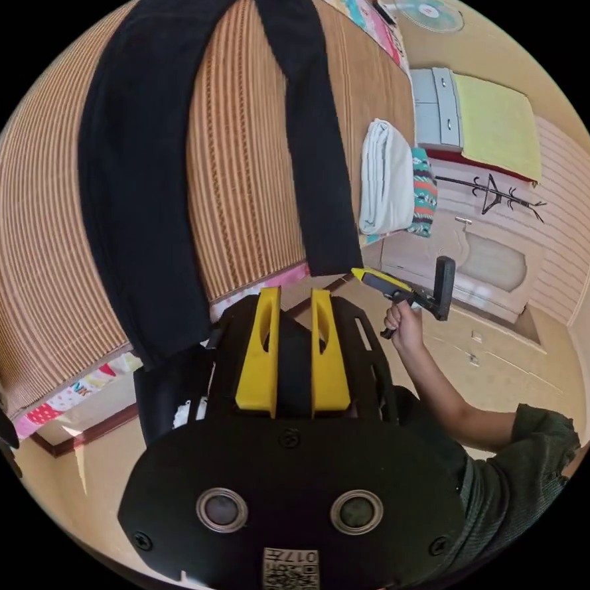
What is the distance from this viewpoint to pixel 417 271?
2779 millimetres

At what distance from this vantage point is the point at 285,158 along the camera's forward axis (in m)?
0.309

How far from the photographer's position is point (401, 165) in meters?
0.513

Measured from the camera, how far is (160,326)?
0.260 meters

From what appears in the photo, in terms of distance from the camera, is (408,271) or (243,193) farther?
(408,271)

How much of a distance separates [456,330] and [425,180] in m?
1.500

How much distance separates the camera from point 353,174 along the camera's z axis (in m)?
0.472

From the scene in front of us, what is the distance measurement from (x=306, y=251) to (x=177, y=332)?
31.2 centimetres

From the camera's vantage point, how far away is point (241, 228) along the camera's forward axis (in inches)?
12.37

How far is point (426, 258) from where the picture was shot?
8.309ft

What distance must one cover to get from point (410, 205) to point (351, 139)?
1.315 ft

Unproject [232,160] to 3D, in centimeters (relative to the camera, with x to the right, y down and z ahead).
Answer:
(-10.3, -22.0, 24.8)

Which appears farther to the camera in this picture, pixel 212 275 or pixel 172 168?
pixel 212 275

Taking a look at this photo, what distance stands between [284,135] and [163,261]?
31.9cm

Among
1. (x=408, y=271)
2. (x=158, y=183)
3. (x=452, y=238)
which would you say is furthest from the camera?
(x=408, y=271)

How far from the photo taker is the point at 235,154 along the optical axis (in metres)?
0.247

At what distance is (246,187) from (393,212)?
547 millimetres

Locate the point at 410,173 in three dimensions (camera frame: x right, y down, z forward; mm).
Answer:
(463, -490, 567)

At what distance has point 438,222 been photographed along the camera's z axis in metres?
2.065

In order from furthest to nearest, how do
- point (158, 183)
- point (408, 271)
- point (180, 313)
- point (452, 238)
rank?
1. point (408, 271)
2. point (452, 238)
3. point (180, 313)
4. point (158, 183)

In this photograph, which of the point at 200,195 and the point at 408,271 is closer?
the point at 200,195

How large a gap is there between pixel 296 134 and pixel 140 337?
1.530ft

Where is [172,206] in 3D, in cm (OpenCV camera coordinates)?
(-17.7, -12.8, 21.7)
